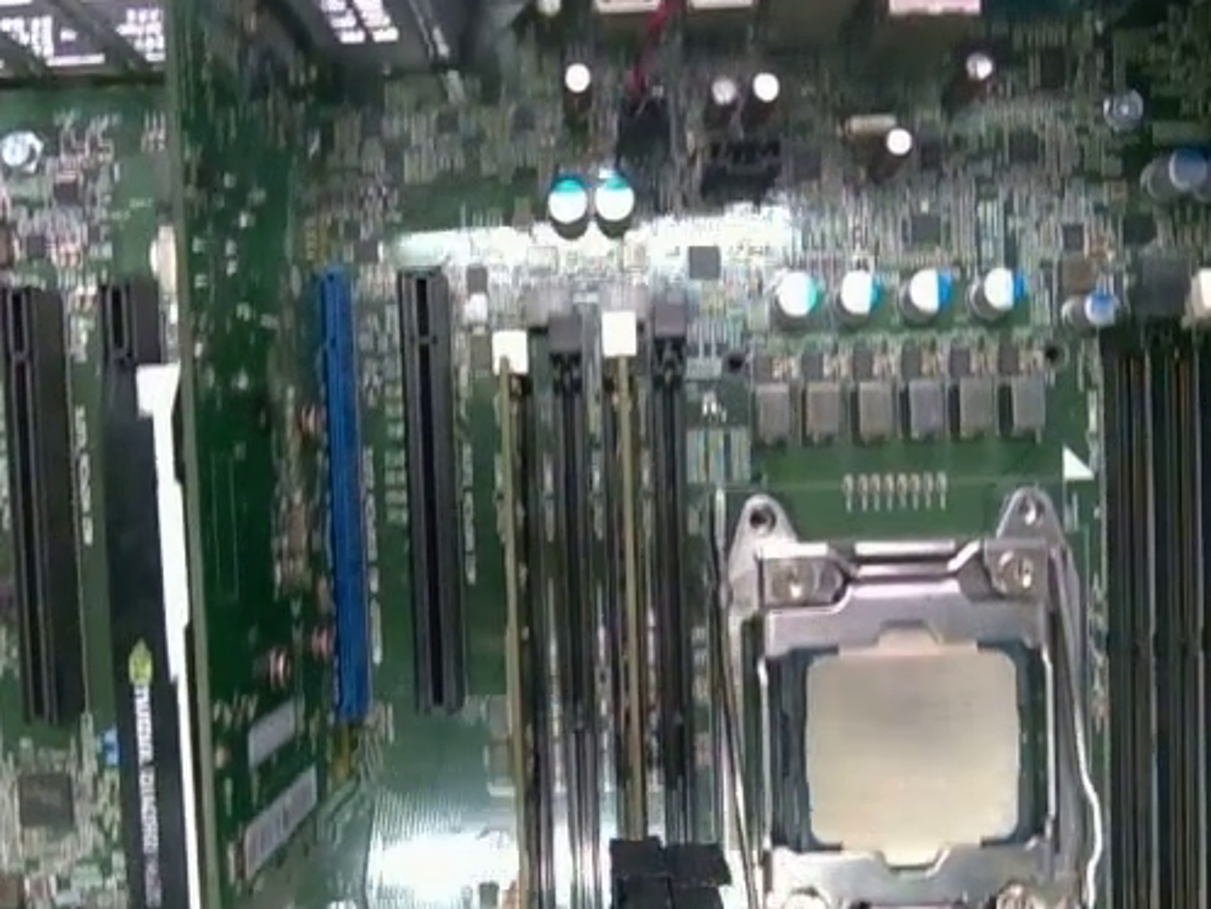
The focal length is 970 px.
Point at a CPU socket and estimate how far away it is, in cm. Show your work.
Location: (907, 671)
Edges: (740, 740), (1086, 727)
Span in the image = √((1086 - 740)² + (740 - 727)²) = 346 px
Real span ≈ 7.1 cm
Distance = focal length · real span / span in the image = 970 · 7.1 / 346 = 19.9 cm
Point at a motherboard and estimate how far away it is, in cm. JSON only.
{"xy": [712, 420], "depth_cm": 20.1}
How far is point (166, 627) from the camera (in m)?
0.133
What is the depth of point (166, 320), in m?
0.202
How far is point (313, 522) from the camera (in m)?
0.178
